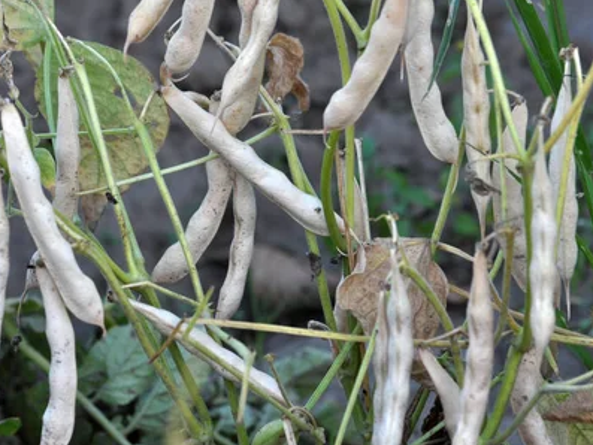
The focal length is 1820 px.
i need the depth for the dried brown leaf near <377, 282>
Answer in cm.
Answer:
About 77.9 centimeters.
Any idea how far the point at <26, 187> is from the dried brown leaf near <377, 282>, in cm?
Answer:
About 15.6 centimeters.
Estimate the camera's range to the point at <26, 187>. Answer in cm.
Answer:
About 74.1 centimeters.
Tell me how far into the scene the point at <300, 372> sits, measured from the camera. Answer in cm.
Answer:
About 111.6 centimeters.
Where along the depth axis is the point at <244, 369>, counting from the camera, in cm?
Answer:
About 77.6 centimeters.
Is the point at <245, 165> at less than 48 centimeters from the camera? True or false?
Answer:
False.
dist the point at <245, 165> to the point at <300, 372>, in cm?
Answer:
About 33.8 centimeters.
